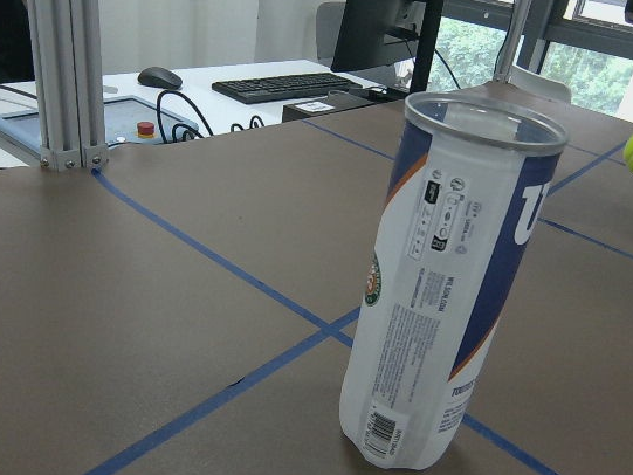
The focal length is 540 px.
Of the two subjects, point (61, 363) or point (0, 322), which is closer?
point (61, 363)

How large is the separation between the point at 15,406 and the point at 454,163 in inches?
11.57

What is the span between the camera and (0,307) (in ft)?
1.33

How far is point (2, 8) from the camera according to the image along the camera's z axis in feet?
4.76

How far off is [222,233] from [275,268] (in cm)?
8.0

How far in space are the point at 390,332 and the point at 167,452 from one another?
15.1cm

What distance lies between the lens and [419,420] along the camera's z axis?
0.30m

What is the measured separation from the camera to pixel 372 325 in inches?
11.54

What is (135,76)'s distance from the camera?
1400 mm

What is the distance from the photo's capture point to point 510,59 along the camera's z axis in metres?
1.44

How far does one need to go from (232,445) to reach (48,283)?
0.22 meters

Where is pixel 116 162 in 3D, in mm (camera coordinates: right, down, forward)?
(-242, -91, 662)

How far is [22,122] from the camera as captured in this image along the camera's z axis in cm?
93.9

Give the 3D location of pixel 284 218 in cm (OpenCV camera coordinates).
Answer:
(-3.5, -2.1, 60.0)

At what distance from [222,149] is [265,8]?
1.88 m

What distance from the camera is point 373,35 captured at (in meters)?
1.21

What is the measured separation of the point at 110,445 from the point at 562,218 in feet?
2.02

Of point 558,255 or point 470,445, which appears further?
point 558,255

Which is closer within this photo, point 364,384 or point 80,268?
point 364,384

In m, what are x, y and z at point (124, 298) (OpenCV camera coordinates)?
(-0.154, 0.050, 0.437)

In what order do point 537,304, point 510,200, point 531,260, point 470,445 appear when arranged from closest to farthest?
point 510,200, point 470,445, point 537,304, point 531,260

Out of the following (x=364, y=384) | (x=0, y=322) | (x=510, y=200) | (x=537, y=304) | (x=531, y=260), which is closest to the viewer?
(x=510, y=200)

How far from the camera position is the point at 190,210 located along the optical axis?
1.920 ft
